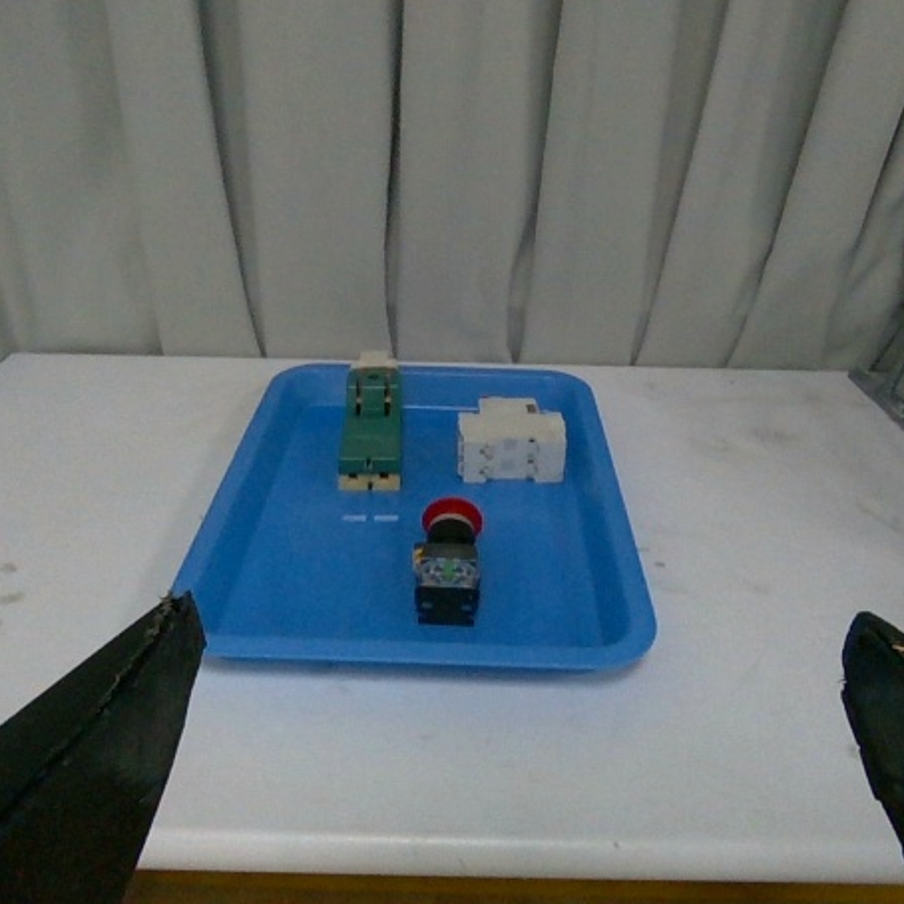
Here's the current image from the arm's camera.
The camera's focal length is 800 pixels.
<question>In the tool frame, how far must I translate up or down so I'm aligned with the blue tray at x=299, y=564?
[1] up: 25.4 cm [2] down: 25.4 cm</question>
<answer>2</answer>
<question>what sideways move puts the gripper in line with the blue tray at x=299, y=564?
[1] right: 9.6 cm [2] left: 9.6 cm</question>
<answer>2</answer>
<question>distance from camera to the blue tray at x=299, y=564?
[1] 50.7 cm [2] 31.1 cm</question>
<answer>1</answer>
